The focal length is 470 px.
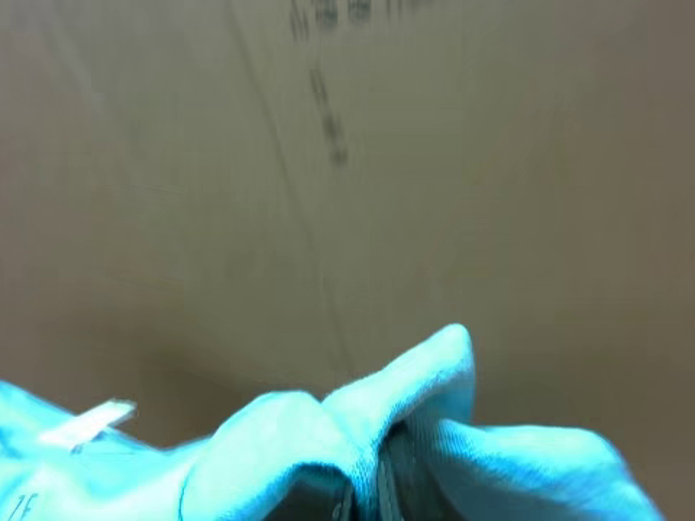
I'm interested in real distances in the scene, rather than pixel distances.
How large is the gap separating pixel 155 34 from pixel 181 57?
0.077 ft

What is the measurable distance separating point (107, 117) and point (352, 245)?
0.23 metres

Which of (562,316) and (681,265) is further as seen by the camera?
(562,316)

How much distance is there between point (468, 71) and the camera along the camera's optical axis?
0.32 metres

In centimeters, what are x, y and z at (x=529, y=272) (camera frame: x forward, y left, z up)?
(39.7, -15.6, -1.1)

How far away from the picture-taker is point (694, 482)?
0.49m

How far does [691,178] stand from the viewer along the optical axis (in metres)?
0.33

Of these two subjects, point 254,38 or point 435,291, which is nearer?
point 254,38

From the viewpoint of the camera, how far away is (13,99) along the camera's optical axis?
1.325 ft

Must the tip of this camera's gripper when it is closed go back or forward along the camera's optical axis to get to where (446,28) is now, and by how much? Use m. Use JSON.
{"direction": "forward", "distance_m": 0.213}

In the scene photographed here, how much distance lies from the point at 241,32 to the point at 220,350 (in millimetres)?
340

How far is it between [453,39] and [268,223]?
215mm

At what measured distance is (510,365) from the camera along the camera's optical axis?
1.505 feet

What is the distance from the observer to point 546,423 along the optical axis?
1.611ft

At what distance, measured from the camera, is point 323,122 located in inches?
14.16

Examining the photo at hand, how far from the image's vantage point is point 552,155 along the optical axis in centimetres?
33.8

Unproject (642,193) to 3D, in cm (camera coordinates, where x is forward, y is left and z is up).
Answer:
(33.9, -22.0, 5.0)

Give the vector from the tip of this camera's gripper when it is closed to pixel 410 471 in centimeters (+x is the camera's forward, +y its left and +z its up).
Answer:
(-2.9, -0.5, 0.5)

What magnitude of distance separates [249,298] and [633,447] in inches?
17.05

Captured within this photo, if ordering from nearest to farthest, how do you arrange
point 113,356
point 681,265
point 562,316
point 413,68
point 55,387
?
point 413,68
point 681,265
point 562,316
point 113,356
point 55,387

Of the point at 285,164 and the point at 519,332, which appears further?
the point at 519,332

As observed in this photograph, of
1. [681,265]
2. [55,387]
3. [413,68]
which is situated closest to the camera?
[413,68]

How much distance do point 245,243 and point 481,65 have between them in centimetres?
25.4

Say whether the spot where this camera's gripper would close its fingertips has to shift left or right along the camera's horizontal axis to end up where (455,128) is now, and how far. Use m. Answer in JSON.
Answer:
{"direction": "right", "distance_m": 0.076}

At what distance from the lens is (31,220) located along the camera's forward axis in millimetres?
483

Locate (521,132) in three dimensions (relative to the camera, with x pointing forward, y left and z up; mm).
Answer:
(334, -126, 93)

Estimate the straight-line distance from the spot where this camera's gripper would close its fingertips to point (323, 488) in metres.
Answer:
0.04
